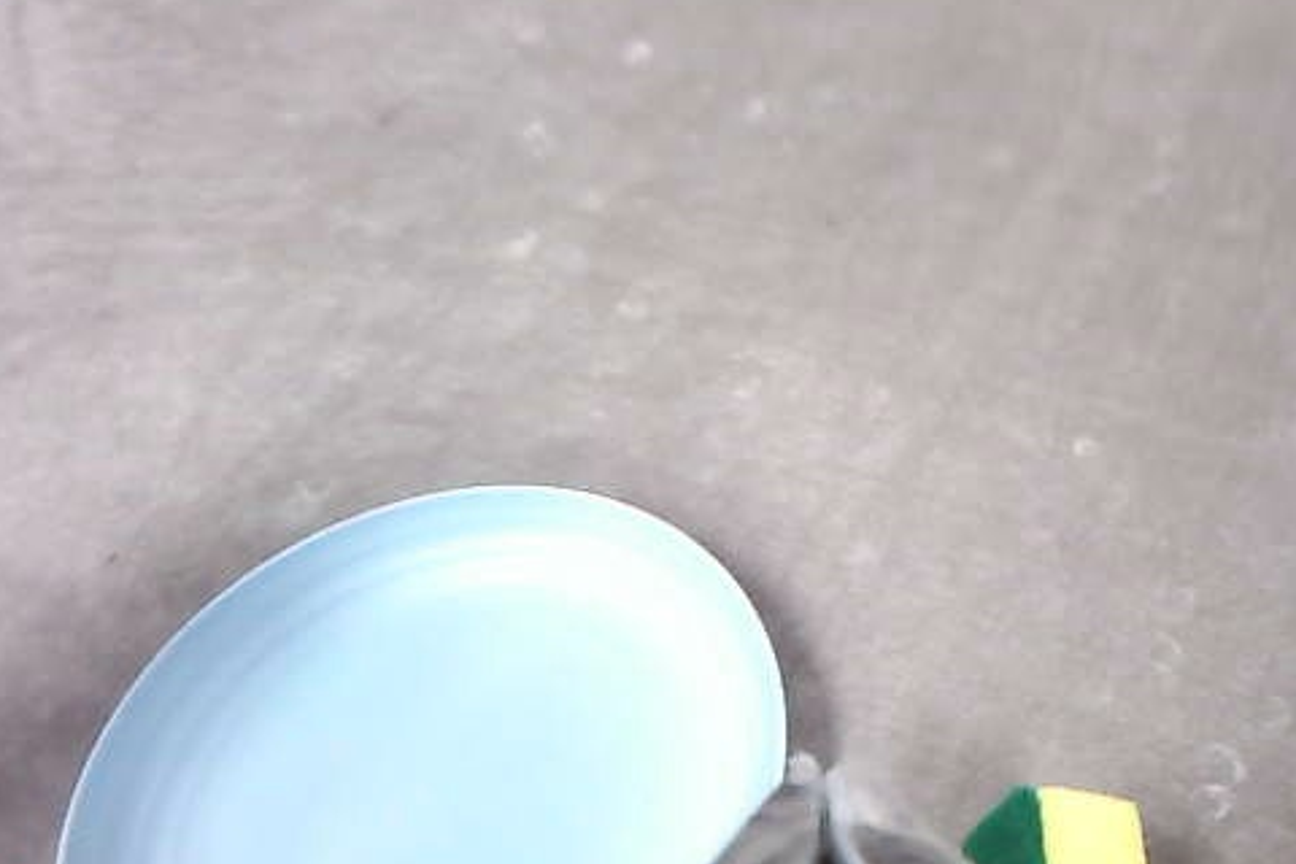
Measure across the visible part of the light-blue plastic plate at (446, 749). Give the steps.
Actual size ≈ 19.1 cm
Opposite edges: (73, 801), (785, 730)
Size in the image = √((785 - 73)² + (801 - 730)²) = 716 px
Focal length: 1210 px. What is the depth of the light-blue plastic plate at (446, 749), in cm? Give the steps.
Depth = focal length × actual size / size in the image = 1210 × 19.1 / 716 = 32.3 cm
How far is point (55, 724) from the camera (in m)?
0.382
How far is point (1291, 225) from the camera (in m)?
0.458
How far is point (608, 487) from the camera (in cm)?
41.9
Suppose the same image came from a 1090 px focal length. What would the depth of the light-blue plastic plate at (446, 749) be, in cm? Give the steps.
Depth = focal length × actual size / size in the image = 1090 × 19.1 / 716 = 29.1 cm
